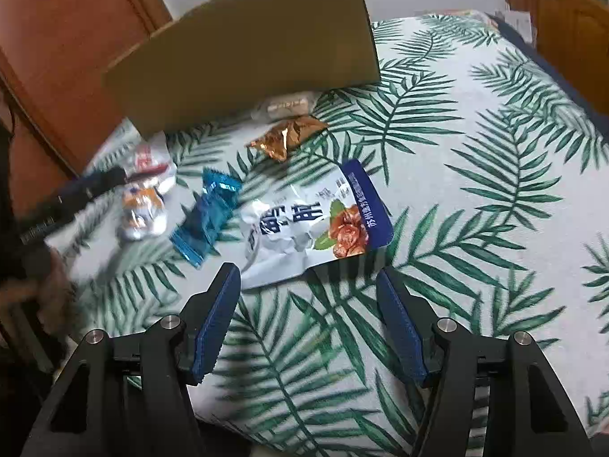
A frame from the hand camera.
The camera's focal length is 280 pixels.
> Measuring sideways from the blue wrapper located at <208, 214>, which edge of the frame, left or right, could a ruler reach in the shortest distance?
left
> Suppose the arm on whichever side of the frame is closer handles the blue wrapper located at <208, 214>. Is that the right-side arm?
no
